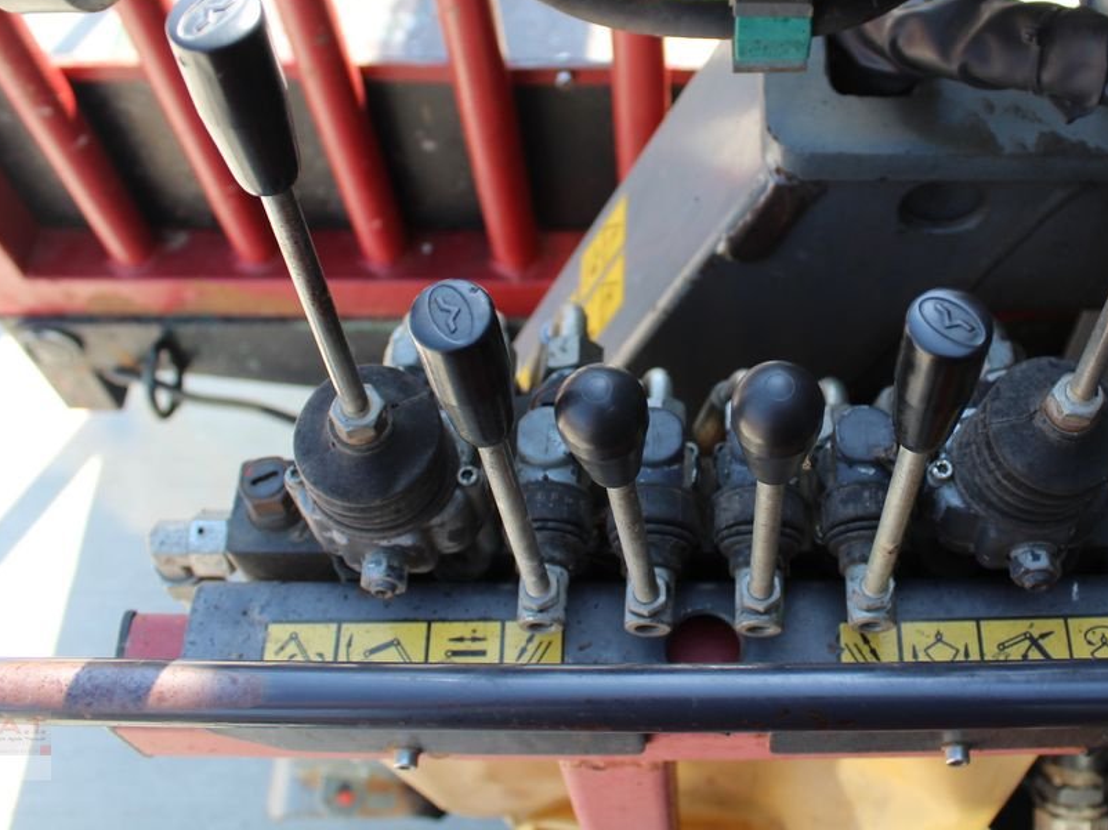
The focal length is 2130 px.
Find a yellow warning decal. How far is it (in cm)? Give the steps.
Position in the image: (413, 644)
Edge pixels: (268, 640), (562, 644)
Apparent size = sqrt((562 - 268)^2 + (644 - 640)^2) = 294 px
Physical size: about 14.8 cm
Distance = focal length * physical size / apparent size = 2130 * 14.8 / 294 = 107.2 cm
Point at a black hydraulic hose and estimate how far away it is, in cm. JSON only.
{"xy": [1040, 58], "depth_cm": 110.1}
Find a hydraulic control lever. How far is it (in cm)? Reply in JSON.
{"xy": [362, 409], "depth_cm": 98.7}
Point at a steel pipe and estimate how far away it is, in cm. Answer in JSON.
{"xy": [491, 123], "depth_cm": 196.5}
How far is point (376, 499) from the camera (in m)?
1.001
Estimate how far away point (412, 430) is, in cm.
101.4
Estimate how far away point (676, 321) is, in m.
1.305
